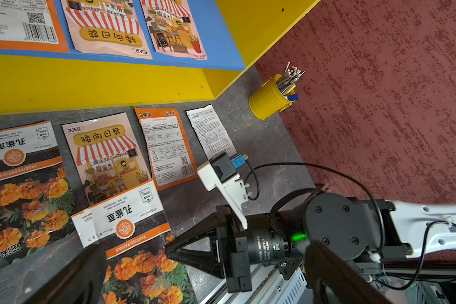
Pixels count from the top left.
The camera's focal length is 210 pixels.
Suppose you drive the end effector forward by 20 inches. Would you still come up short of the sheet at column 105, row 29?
no
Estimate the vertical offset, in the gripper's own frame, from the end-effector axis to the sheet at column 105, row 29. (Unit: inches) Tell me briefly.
Nudge it 3.1 inches up.
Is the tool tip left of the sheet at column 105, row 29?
no
